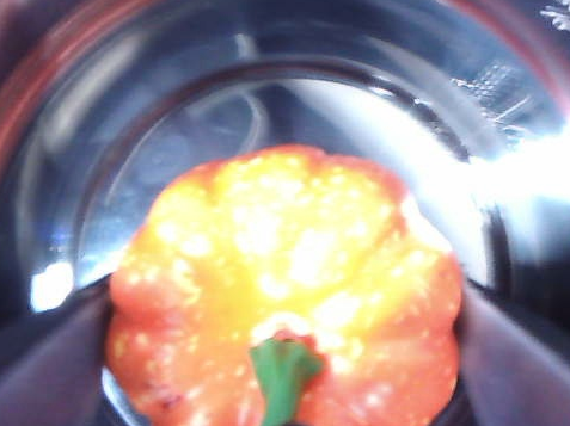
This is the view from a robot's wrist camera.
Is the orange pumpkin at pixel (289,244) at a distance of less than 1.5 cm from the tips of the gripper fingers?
No.
